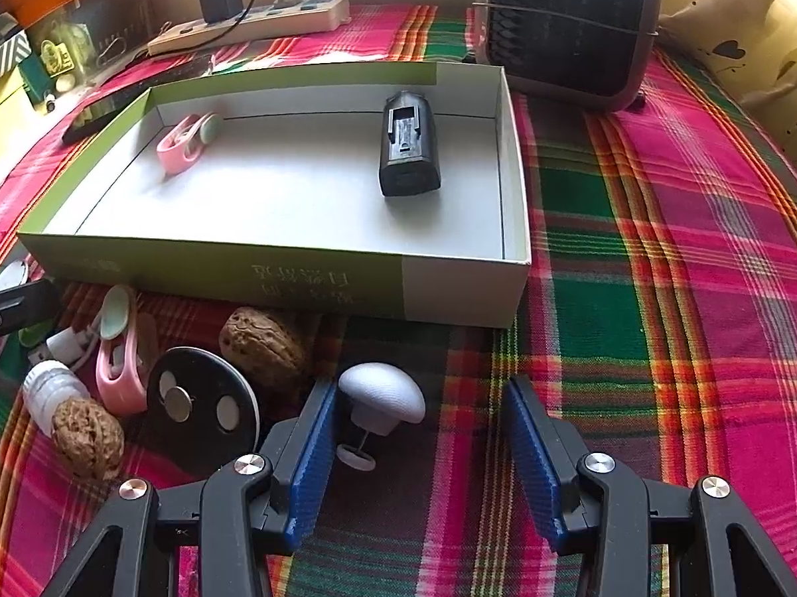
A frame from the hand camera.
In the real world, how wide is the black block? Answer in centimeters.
2.5
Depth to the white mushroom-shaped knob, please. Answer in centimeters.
10.4
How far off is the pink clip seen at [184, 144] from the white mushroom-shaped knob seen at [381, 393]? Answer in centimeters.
19.0
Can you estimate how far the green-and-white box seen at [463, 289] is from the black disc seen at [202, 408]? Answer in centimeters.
8.7
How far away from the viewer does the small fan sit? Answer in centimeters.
19.0
